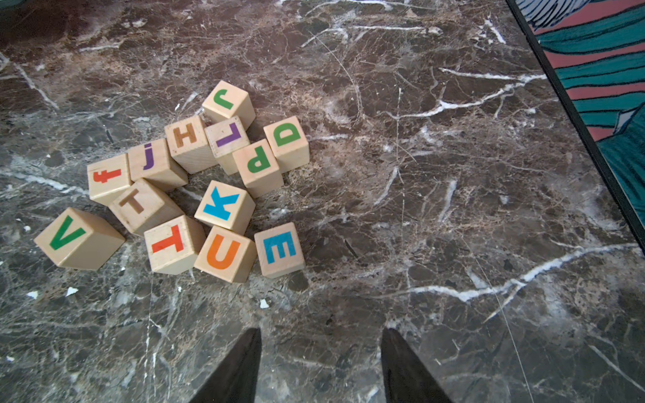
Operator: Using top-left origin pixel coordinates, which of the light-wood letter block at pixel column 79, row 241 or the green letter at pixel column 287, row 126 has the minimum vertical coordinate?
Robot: the green letter
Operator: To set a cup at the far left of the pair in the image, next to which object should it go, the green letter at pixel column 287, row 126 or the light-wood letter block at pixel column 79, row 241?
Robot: the light-wood letter block
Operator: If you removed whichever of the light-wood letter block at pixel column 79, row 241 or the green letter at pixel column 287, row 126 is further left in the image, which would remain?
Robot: the green letter
